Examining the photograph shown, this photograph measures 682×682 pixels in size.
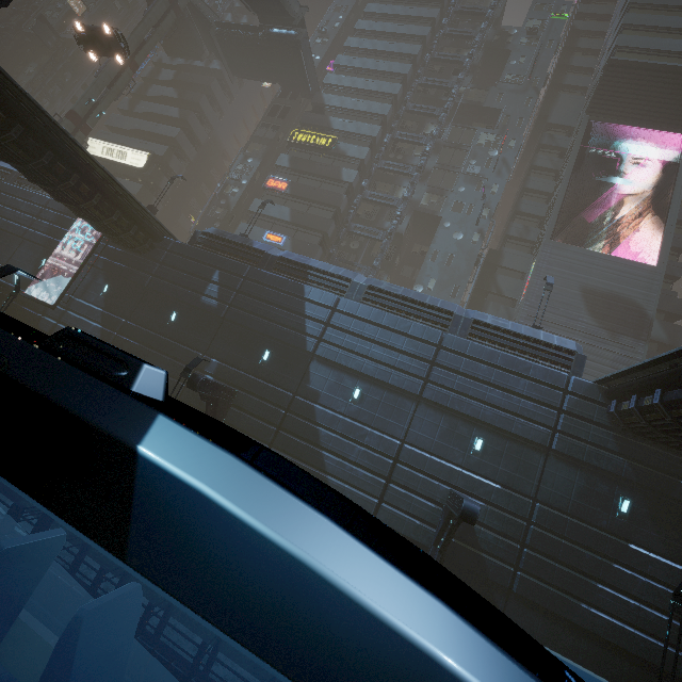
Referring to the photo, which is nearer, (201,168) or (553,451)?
(553,451)

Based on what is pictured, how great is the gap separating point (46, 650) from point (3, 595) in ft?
1.93

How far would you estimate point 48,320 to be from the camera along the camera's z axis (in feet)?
72.0

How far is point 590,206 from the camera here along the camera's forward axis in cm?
4297

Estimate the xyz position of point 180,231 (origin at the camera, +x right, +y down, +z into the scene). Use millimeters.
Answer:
(-22810, -15535, 48500)

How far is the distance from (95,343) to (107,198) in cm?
2244

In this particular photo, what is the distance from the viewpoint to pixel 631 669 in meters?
12.7

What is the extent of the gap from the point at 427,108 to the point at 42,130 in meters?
34.8

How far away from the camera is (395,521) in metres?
15.2

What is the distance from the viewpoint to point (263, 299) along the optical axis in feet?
65.3

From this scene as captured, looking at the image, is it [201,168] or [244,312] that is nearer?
[244,312]

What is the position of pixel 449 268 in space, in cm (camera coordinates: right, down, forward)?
(1024, -691, 3228)

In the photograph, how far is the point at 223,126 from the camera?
160ft

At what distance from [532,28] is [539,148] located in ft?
51.1

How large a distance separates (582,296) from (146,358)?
107 feet

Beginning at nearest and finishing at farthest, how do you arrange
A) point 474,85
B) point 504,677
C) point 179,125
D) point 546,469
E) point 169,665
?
point 504,677 < point 169,665 < point 546,469 < point 474,85 < point 179,125

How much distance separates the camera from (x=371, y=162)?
36188 millimetres

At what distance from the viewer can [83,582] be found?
765cm

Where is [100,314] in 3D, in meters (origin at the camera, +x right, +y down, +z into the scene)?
(-15.08, -1.64, 21.41)

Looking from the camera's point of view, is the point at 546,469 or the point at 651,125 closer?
the point at 546,469

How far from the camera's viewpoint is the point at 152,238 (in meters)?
22.0

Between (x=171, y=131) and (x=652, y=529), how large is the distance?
56.4m

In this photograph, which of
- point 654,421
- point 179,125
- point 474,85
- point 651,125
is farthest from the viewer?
point 179,125
